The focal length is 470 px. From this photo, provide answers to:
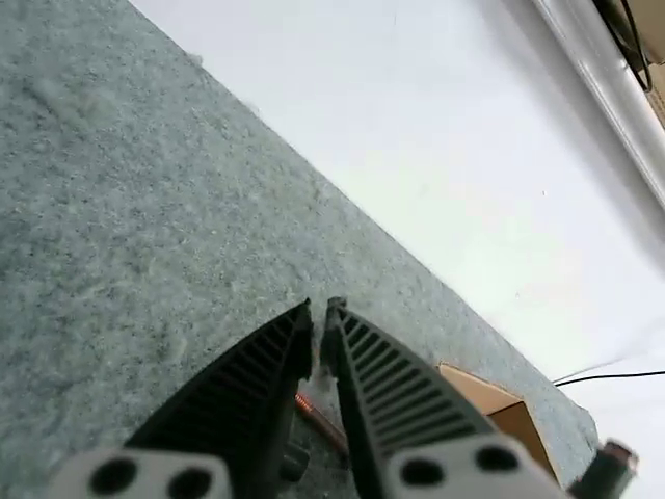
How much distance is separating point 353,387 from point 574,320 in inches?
23.77

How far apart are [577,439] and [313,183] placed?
50.5cm

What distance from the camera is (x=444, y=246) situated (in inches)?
21.30

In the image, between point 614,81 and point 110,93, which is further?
point 614,81

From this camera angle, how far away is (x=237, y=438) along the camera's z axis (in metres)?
0.085

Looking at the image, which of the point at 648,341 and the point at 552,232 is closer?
the point at 552,232

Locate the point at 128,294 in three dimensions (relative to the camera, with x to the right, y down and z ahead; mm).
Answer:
(-100, 22, 231)

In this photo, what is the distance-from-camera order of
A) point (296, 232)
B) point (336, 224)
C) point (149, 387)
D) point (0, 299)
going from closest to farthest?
point (0, 299)
point (149, 387)
point (296, 232)
point (336, 224)

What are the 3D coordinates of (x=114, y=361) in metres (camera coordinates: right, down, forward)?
(-0.096, 0.049, 0.207)

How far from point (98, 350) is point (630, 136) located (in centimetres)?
47.7

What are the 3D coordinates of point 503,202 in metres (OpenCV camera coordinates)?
(0.183, -0.051, 0.500)

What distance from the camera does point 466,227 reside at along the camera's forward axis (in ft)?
1.713

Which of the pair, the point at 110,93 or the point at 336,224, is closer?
the point at 110,93

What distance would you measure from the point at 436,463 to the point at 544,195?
1.565 ft

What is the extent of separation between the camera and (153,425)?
84 millimetres

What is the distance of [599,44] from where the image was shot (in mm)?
382

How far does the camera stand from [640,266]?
557 millimetres

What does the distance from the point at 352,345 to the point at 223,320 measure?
16.8 centimetres

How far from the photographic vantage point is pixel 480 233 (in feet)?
1.732

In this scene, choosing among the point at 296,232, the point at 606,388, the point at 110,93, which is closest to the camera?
the point at 110,93

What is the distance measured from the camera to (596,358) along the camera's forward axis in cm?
66.6

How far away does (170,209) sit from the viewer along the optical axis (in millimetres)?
287

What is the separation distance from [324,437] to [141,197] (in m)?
0.176
